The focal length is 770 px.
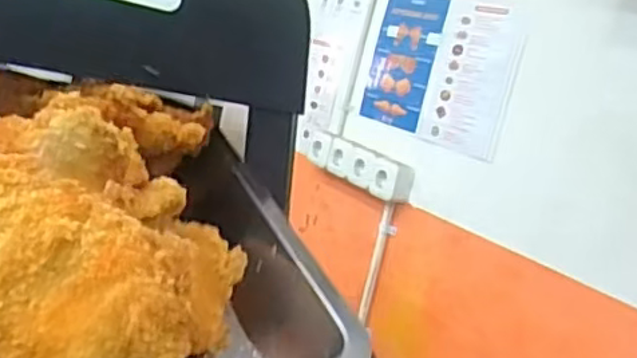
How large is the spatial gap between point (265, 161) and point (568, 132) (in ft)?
3.04

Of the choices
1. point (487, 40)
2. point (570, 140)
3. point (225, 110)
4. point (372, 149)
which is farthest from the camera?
point (372, 149)

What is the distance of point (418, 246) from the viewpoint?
154.6cm

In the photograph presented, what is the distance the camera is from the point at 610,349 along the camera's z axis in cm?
115.3

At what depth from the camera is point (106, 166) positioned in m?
0.35

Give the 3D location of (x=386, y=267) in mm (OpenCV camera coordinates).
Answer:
(146, 190, 1650)

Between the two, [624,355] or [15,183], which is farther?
[624,355]

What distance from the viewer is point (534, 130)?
137.5cm

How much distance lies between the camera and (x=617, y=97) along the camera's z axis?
124.6 centimetres

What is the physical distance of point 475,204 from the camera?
4.816 ft

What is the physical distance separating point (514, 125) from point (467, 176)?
0.14 metres

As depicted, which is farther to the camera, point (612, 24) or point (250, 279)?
point (612, 24)

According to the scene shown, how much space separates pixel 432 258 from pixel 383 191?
189 mm

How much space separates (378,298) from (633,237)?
2.039 feet

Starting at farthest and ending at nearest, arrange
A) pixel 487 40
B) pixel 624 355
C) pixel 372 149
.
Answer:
1. pixel 372 149
2. pixel 487 40
3. pixel 624 355

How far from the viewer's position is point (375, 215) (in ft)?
5.33

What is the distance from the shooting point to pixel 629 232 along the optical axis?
120.3 cm

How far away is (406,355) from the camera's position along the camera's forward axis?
1512 millimetres

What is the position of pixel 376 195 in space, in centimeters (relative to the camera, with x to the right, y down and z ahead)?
(12.3, 3.4, 161.5)

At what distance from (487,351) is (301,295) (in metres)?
1.01

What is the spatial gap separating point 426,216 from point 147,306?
4.136 feet

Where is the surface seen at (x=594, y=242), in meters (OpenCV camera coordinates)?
(0.460, 0.105, 1.254)

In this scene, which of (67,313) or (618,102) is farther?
(618,102)
